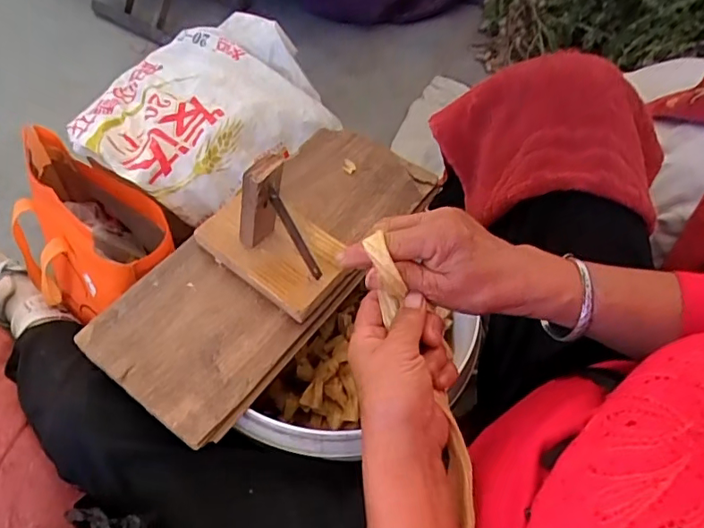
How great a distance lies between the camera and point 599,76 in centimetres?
52.0

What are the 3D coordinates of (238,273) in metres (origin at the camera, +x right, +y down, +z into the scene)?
(-0.110, 0.009, 0.499)

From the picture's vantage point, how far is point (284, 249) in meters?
0.497

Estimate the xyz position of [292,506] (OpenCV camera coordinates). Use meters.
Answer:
(-0.049, 0.196, 0.423)

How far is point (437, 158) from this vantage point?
940 mm

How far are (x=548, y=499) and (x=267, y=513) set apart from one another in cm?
22.7

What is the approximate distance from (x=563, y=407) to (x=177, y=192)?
46.1 centimetres

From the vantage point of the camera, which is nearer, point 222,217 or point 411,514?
point 411,514

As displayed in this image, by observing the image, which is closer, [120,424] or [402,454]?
[402,454]

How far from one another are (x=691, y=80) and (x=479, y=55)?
1.981ft

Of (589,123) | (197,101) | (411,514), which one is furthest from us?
(197,101)

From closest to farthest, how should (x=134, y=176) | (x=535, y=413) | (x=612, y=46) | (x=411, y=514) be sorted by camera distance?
(x=411, y=514)
(x=535, y=413)
(x=134, y=176)
(x=612, y=46)

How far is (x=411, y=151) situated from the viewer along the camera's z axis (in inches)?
44.55

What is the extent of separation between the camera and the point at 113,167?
58.7cm

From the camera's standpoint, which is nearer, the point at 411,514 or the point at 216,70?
the point at 411,514

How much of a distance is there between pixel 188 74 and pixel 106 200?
0.205 m

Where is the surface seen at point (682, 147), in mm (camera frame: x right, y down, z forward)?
(401, -143, 679)

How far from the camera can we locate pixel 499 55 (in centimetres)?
141.1

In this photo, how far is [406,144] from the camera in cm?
115.3

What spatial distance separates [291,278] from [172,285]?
4.55 inches

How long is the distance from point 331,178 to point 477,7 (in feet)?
4.591

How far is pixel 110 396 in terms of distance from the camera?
1.465 feet

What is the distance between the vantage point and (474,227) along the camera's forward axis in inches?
15.61
